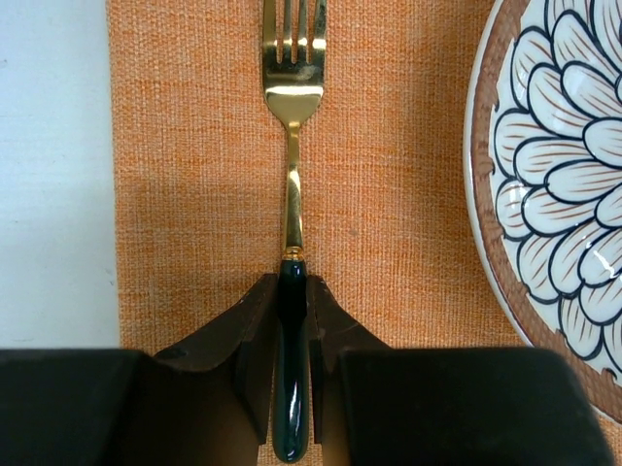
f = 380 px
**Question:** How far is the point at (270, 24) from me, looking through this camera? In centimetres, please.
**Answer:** 13.5

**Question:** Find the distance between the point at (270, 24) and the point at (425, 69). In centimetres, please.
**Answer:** 5.9

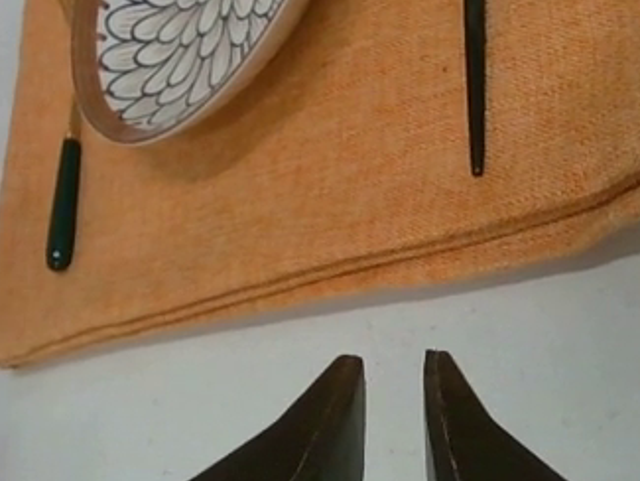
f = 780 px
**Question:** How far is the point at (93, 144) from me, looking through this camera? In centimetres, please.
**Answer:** 48.1

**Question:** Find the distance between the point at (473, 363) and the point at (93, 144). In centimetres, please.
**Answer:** 30.0

